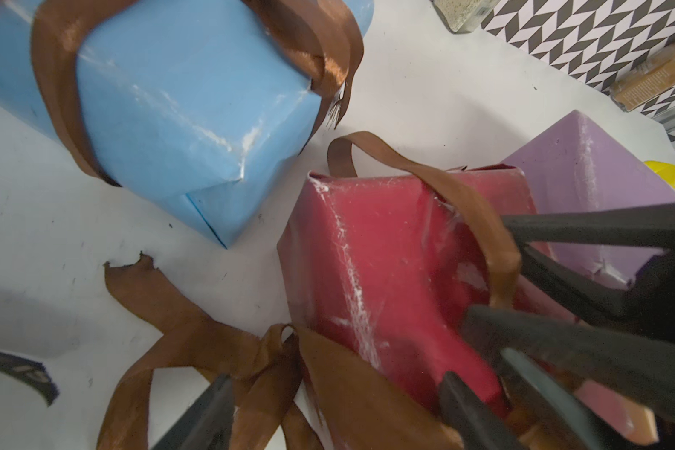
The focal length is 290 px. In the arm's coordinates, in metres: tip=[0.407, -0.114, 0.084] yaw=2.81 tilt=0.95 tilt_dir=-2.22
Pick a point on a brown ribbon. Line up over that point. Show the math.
Brown ribbon: pixel (308, 19)
Going straight down, the gripper lands at: (271, 364)
Gap right in the image ~ -0.017 m (as if seen from straight overhead; perspective puts the point's pixel right of the landing spot)
Gap up in the image ~ 0.113 m
Image right, in the arm's axes = (cos(yaw), sin(yaw)) = (cos(2.81), sin(2.81)) = (-0.946, 0.326)
Image up, in the arm's axes = (-sin(yaw), cos(yaw)) = (-0.326, -0.946)
Move = gap right * image right + gap up * image up = -0.017 * (-0.946, 0.326) + 0.113 * (-0.326, -0.946) = (-0.021, -0.112) m
Target = tip + move = (0.407, -0.114) + (-0.021, -0.112) = (0.386, -0.226) m
Distance to move = sqrt((-0.021)**2 + (-0.112)**2) = 0.114 m
Lined up before the move (within 0.02 m)? 0.114 >= 0.02, so no
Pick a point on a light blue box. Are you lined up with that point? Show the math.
Light blue box: pixel (200, 108)
Going straight down, the gripper lands at: (271, 364)
Gap right in the image ~ -0.048 m
Gap up in the image ~ 0.077 m
Image right, in the arm's axes = (cos(yaw), sin(yaw)) = (cos(2.81), sin(2.81)) = (-0.946, 0.326)
Image up, in the arm's axes = (-sin(yaw), cos(yaw)) = (-0.326, -0.946)
Move = gap right * image right + gap up * image up = -0.048 * (-0.946, 0.326) + 0.077 * (-0.326, -0.946) = (0.020, -0.088) m
Target = tip + move = (0.407, -0.114) + (0.020, -0.088) = (0.427, -0.202) m
Distance to move = sqrt(0.020**2 + (-0.088)**2) = 0.090 m
Lined up (within 0.02 m)? 0.090 >= 0.02, so no
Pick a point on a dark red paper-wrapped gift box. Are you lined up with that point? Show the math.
Dark red paper-wrapped gift box: pixel (384, 262)
Going straight down, the gripper lands at: (271, 364)
Gap right in the image ~ 0.025 m
Gap up in the image ~ 0.035 m
Image right, in the arm's axes = (cos(yaw), sin(yaw)) = (cos(2.81), sin(2.81)) = (-0.946, 0.326)
Image up, in the arm's axes = (-sin(yaw), cos(yaw)) = (-0.326, -0.946)
Move = gap right * image right + gap up * image up = 0.025 * (-0.946, 0.326) + 0.035 * (-0.326, -0.946) = (-0.035, -0.025) m
Target = tip + move = (0.407, -0.114) + (-0.035, -0.025) = (0.372, -0.139) m
Distance to move = sqrt((-0.035)**2 + (-0.025)**2) = 0.043 m
Lined up (within 0.02 m)? 0.043 >= 0.02, so no
